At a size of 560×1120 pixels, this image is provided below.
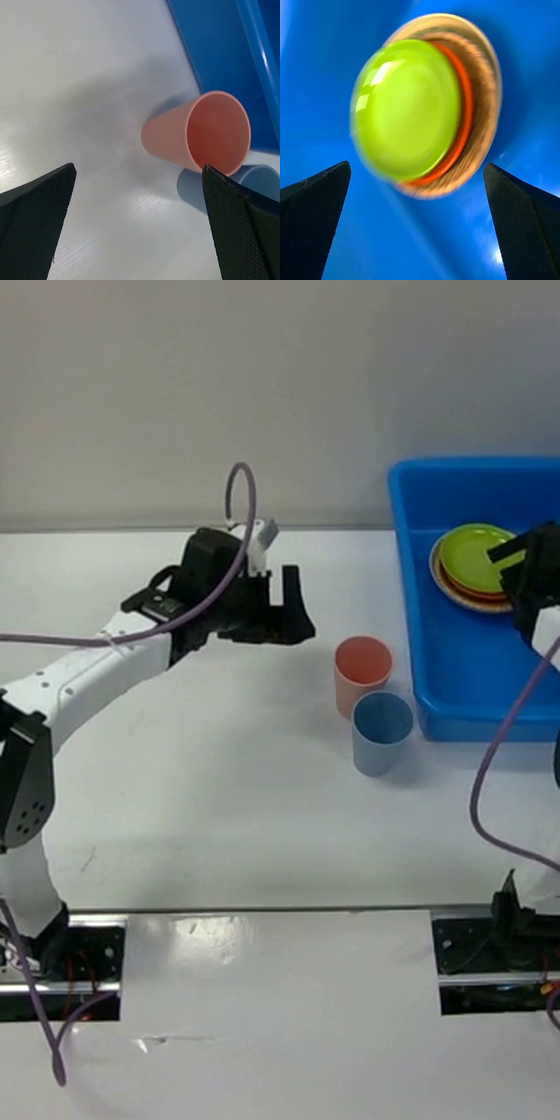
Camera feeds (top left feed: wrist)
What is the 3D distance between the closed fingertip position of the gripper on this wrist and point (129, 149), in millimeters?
173

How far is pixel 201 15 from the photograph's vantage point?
0.284m

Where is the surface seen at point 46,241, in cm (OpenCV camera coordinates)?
(-4.4, 4.8, 10.9)

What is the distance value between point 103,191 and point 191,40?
0.245 m

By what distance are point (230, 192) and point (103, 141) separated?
0.228 m

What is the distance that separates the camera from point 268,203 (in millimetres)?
83

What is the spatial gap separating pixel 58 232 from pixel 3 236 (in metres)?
0.049

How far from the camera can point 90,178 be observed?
29.9 centimetres

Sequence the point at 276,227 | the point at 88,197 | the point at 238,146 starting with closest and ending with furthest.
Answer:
the point at 276,227 → the point at 238,146 → the point at 88,197

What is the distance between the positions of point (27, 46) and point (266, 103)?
0.278 metres

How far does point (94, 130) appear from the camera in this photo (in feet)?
0.990

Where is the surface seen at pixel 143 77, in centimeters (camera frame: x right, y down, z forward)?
(0.6, -9.0, 33.1)

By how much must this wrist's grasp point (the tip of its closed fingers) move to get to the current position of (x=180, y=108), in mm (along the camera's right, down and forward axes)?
(43, -51, 87)

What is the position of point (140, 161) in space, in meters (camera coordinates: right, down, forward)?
(0.001, 0.030, 0.328)

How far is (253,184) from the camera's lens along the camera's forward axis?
11.23 inches

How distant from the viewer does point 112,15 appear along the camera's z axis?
312 millimetres

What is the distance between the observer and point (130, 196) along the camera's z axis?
322 millimetres

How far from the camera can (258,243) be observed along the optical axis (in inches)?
2.82

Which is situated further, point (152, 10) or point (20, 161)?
point (152, 10)

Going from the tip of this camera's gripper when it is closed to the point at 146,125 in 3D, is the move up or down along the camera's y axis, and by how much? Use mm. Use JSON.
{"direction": "up", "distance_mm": 37}

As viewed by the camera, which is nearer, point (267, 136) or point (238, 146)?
point (238, 146)

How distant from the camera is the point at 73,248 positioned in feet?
0.951

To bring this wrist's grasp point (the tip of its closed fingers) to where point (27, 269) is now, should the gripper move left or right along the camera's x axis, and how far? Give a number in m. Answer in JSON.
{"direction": "left", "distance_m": 0.043}

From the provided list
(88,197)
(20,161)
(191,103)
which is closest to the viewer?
(191,103)

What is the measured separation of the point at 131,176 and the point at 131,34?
200mm

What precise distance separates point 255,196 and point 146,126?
221 mm
